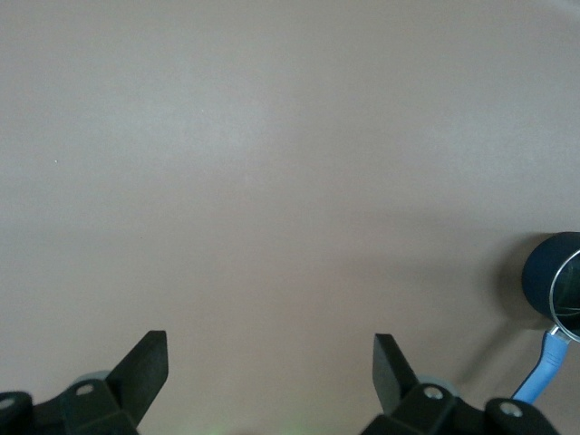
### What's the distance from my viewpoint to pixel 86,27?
About 595 millimeters.

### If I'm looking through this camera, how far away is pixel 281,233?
About 629 millimeters.

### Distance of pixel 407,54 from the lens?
About 573 millimeters.

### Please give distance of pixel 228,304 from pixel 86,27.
About 544 millimeters.

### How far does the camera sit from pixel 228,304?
About 655 millimeters.

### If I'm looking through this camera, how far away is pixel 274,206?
About 622 millimeters.

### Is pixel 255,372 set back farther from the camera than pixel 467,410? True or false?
True.

